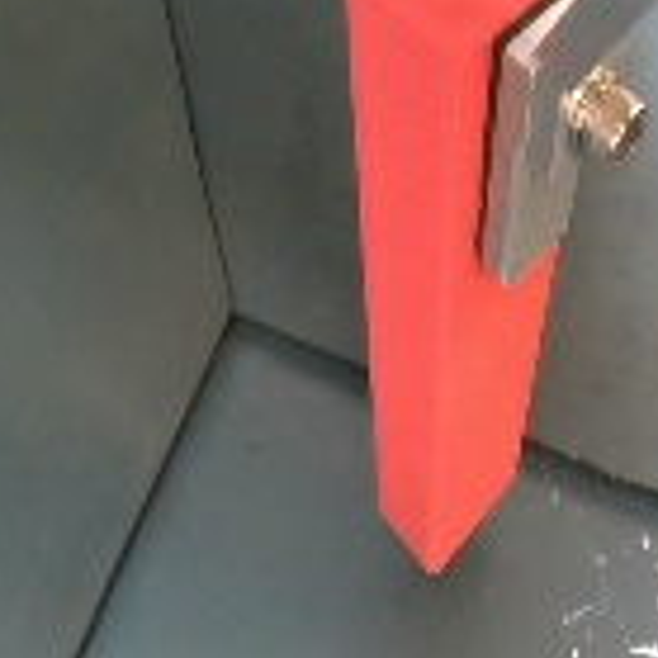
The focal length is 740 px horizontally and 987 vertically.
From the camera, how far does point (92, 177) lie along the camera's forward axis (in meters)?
0.267

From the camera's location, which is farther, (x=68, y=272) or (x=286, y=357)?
(x=286, y=357)

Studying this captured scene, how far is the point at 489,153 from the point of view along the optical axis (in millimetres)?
140

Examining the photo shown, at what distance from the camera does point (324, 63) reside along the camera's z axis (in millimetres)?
276

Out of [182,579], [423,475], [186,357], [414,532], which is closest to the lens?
[423,475]

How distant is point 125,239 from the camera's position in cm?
27.2

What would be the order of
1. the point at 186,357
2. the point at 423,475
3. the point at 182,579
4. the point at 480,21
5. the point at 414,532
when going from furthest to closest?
the point at 186,357, the point at 182,579, the point at 414,532, the point at 423,475, the point at 480,21

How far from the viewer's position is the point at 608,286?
24.7 centimetres

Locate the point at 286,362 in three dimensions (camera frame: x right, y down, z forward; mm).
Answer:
(-16, 10, 297)

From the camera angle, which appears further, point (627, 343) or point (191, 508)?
point (191, 508)

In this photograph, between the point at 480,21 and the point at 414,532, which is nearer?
the point at 480,21

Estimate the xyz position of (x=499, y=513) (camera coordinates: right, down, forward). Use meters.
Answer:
(0.061, 0.050, 0.261)

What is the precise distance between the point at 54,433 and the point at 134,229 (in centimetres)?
6.1

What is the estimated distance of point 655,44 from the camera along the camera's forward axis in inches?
9.24

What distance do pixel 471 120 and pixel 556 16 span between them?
0.065 feet

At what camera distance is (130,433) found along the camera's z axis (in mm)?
265

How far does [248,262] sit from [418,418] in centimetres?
12.6

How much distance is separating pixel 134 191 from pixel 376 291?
13.4cm

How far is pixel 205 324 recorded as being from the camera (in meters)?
0.289

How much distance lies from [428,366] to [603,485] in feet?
0.402

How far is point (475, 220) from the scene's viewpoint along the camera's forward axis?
149 mm

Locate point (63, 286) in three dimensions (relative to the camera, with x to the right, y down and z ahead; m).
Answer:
(-0.087, -0.011, 0.256)

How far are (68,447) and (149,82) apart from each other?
0.106 m
